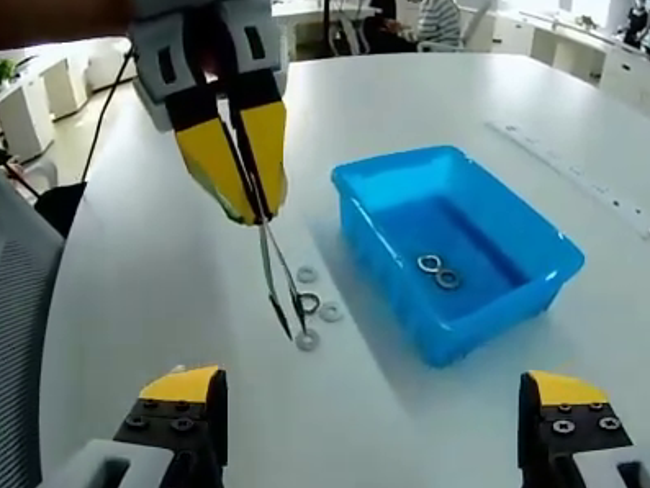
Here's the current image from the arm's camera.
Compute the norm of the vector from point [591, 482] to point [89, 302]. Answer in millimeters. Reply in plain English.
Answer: The distance of point [591, 482] from point [89, 302] is about 330 mm.
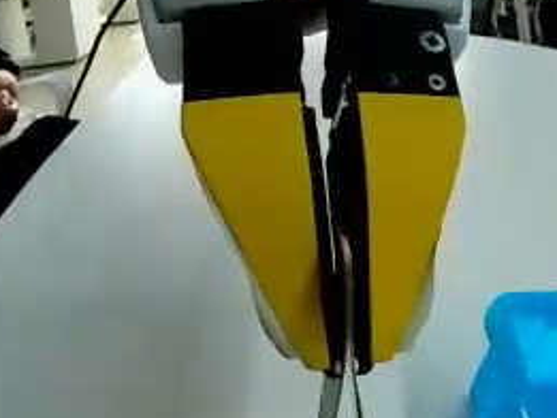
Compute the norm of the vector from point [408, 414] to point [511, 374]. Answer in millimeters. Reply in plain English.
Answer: The distance of point [408, 414] from point [511, 374] is about 55 mm.
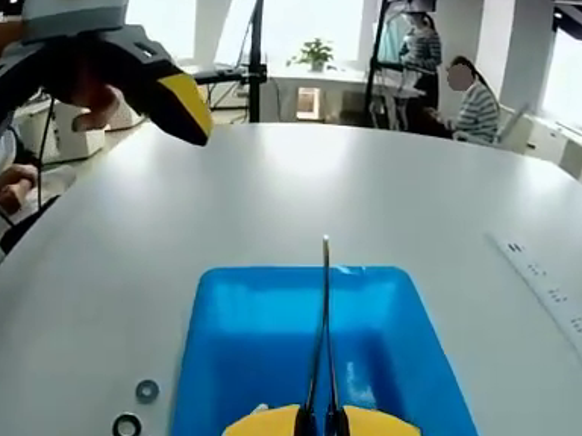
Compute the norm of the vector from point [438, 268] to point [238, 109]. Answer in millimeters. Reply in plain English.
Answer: The distance of point [438, 268] from point [238, 109] is about 4009 mm.
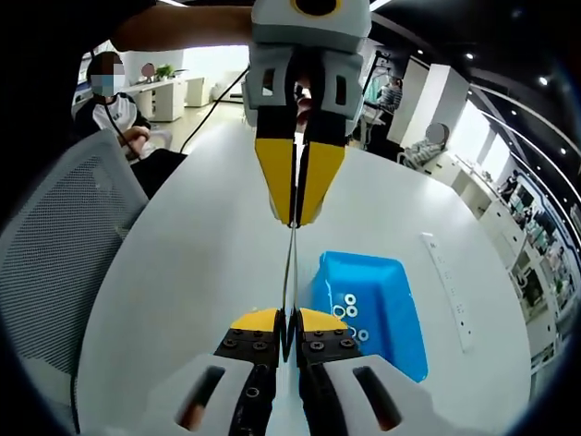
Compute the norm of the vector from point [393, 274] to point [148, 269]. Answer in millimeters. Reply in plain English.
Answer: The distance of point [393, 274] from point [148, 269] is about 330 mm.
